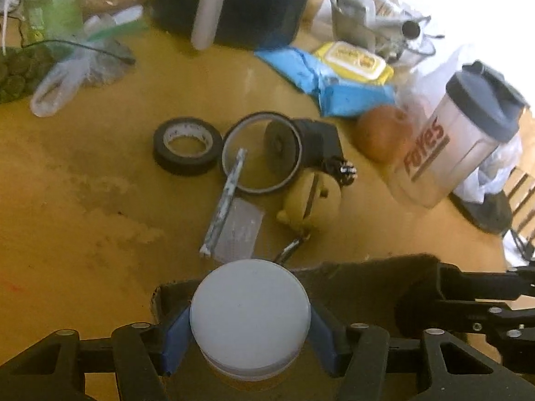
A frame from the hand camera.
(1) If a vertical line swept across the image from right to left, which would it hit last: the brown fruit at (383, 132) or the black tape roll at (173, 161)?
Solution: the black tape roll
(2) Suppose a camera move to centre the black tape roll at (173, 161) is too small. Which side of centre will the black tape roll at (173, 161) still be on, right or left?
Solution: left
